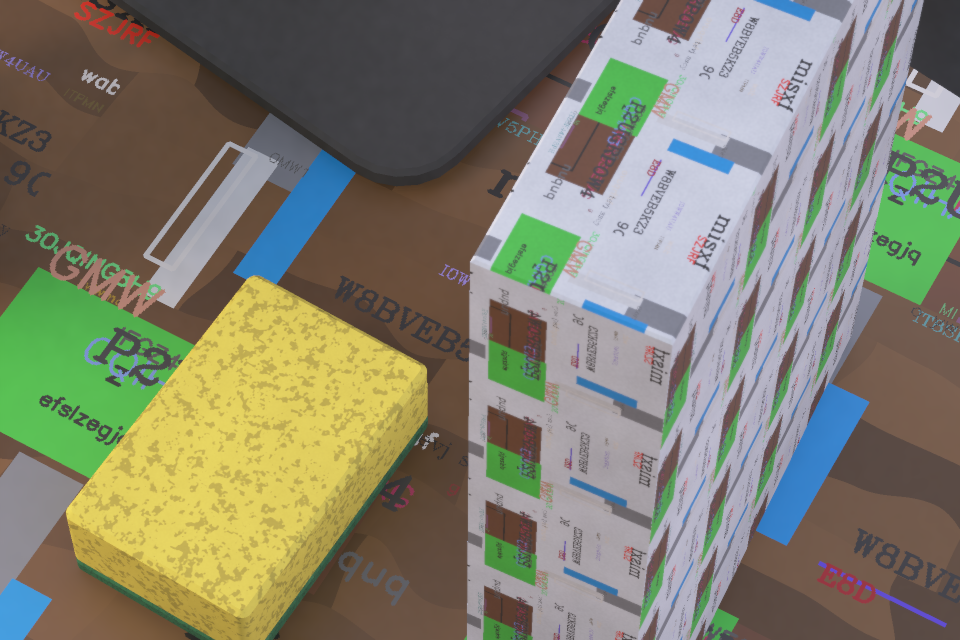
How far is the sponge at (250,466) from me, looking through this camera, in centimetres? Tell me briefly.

98.1cm or so.

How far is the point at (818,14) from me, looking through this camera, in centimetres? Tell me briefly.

76.6cm or so.

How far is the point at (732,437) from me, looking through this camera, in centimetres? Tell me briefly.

87.2cm or so.

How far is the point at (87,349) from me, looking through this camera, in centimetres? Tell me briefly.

104.7cm or so.

